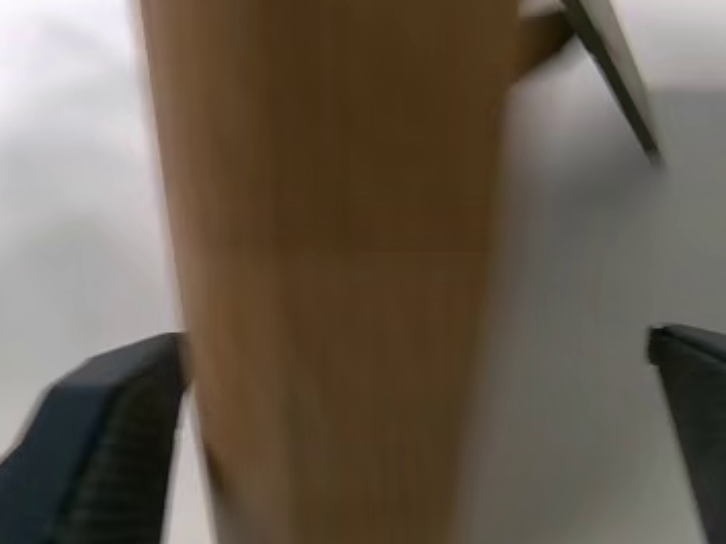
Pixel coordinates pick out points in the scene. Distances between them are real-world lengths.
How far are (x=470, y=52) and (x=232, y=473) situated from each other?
55mm

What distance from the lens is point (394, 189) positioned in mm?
77

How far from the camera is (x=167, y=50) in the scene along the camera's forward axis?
0.08 metres

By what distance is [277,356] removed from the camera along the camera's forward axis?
0.09 meters

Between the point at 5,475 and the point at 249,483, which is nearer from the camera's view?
the point at 5,475

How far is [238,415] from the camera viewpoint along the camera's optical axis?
90 millimetres

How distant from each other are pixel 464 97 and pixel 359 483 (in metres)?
0.05

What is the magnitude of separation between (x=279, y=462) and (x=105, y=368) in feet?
0.08

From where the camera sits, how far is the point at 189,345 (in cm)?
9.1

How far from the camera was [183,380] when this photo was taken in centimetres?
9.1

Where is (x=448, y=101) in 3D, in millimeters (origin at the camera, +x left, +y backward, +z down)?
(-8, -75, -16)

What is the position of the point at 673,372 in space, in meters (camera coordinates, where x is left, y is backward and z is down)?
(-0.036, -0.094, 0.012)

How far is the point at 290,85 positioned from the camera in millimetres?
72

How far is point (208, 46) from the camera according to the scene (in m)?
0.07

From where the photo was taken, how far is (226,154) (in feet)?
0.25

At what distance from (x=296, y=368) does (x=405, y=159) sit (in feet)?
0.08

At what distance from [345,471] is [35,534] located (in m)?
0.04

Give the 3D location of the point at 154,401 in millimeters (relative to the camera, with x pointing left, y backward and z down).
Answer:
(21, -81, 13)
